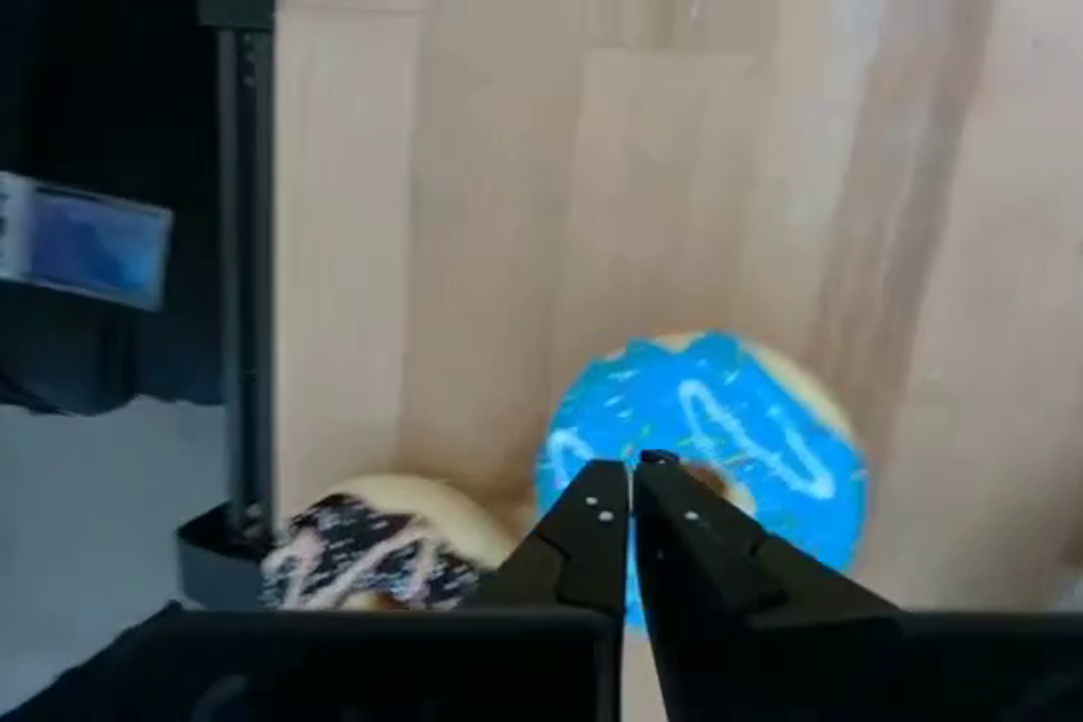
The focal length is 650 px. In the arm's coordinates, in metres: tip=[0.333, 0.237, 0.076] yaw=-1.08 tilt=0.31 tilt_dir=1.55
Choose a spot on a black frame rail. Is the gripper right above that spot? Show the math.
Black frame rail: pixel (247, 261)
Where the gripper would land: (661, 401)
Gap right in the picture ≈ -0.134 m
Gap up in the picture ≈ 0.030 m
Picture right, in the arm's axes = (cos(yaw), sin(yaw)) = (cos(-1.08), sin(-1.08)) = (0.471, -0.882)
Picture up, in the arm's axes = (-sin(yaw), cos(yaw)) = (0.882, 0.471)
Move = gap right × picture right + gap up × picture up = -0.134 × (0.471, -0.882) + 0.030 × (0.882, 0.471) = (-0.037, 0.132) m
Goal = tip + move = (0.333, 0.237) + (-0.037, 0.132) = (0.296, 0.369) m
Distance to move = √((-0.037)² + 0.132²) = 0.137 m
Lined up (within 0.02 m)? 0.137 ≥ 0.02, so no
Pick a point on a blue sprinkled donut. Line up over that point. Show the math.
Blue sprinkled donut: pixel (710, 462)
Where the gripper would land: (661, 401)
Gap right in the picture ≈ 0.012 m
Gap up in the picture ≈ -0.012 m
Picture right, in the arm's axes = (cos(yaw), sin(yaw)) = (cos(-1.08), sin(-1.08)) = (0.471, -0.882)
Picture up, in the arm's axes = (-sin(yaw), cos(yaw)) = (0.882, 0.471)
Move = gap right × picture right + gap up × picture up = 0.012 × (0.471, -0.882) + (-0.012) × (0.882, 0.471) = (-0.005, -0.016) m
Goal = tip + move = (0.333, 0.237) + (-0.005, -0.016) = (0.328, 0.221) m
Distance to move = √((-0.005)² + (-0.016)²) = 0.017 m
Lined up to begin with (within 0.02 m)? 0.017 < 0.02, so yes
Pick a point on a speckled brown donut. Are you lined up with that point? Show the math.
Speckled brown donut: pixel (380, 546)
Where the gripper would land: (661, 401)
Gap right in the picture ≈ -0.076 m
Gap up in the picture ≈ -0.046 m
Picture right, in the arm's axes = (cos(yaw), sin(yaw)) = (cos(-1.08), sin(-1.08)) = (0.471, -0.882)
Picture up, in the arm's axes = (-sin(yaw), cos(yaw)) = (0.882, 0.471)
Move = gap right × picture right + gap up × picture up = -0.076 × (0.471, -0.882) + (-0.046) × (0.882, 0.471) = (-0.076, 0.045) m
Goal = tip + move = (0.333, 0.237) + (-0.076, 0.045) = (0.257, 0.282) m
Distance to move = √((-0.076)² + 0.045²) = 0.088 m
Lined up (within 0.02 m)? 0.088 ≥ 0.02, so no
